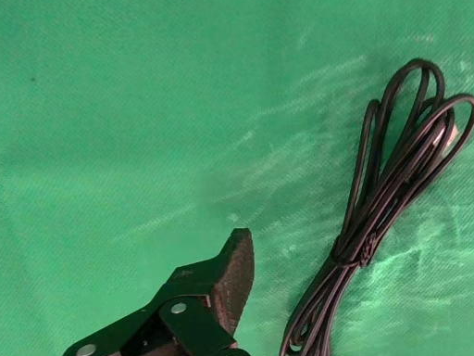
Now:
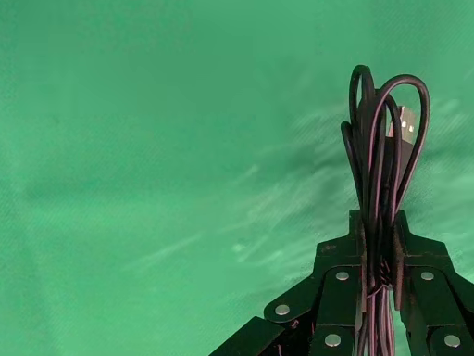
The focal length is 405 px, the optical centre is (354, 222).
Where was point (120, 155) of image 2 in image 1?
[103, 117]
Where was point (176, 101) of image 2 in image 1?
[162, 57]
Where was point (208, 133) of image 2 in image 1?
[199, 94]
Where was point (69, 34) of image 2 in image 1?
out of view
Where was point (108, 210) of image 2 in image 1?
[93, 178]
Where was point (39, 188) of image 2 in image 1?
[16, 153]
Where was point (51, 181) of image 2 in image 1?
[29, 145]
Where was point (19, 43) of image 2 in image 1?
out of view
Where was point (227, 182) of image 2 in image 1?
[220, 147]
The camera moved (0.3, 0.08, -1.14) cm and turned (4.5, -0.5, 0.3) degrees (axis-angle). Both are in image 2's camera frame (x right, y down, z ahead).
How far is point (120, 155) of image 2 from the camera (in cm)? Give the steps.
In image 1: (103, 117)
Lens distortion: small
With the camera's turn undone = (103, 117) rotated by (-4.5, 0.5, -0.3) degrees = (112, 152)
Disparity in x = 112 - 120 = -8 px, too small to triangulate
Depth ~ 18.6 cm
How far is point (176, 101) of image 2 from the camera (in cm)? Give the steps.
In image 1: (162, 57)
Lens distortion: small
With the camera's turn undone = (162, 57) rotated by (-4.5, 0.5, -0.3) degrees = (171, 95)
Disparity in y = 95 - 101 = -6 px, too small to triangulate
Depth ~ 18.2 cm
